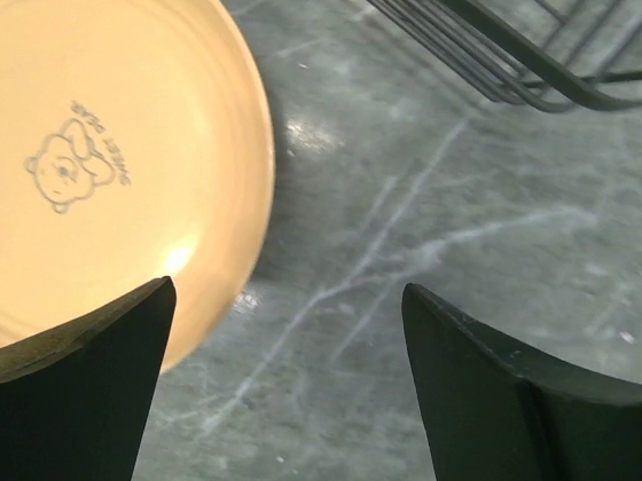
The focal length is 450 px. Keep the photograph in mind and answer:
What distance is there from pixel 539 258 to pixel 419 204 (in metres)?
0.073

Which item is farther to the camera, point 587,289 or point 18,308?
point 587,289

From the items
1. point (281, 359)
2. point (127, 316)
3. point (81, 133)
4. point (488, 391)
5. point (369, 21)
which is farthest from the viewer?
point (281, 359)

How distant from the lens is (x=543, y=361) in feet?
0.282

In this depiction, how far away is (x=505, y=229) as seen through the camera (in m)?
0.247

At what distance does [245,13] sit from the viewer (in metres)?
0.233

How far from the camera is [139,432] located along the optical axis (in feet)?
0.398

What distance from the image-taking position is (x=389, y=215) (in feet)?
0.807

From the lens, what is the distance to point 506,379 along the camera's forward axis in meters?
0.076

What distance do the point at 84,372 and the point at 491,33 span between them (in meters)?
0.137

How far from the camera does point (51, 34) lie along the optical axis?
200mm

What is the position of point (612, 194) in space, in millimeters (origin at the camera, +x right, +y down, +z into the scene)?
(157, -25, 246)

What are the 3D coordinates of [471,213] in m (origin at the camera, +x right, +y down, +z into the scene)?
(0.082, -0.015, 0.246)

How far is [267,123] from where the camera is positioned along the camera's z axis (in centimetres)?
17.2

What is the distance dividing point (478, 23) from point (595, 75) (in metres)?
0.150

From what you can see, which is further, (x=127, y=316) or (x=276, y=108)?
(x=276, y=108)

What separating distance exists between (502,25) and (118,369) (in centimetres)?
13.6
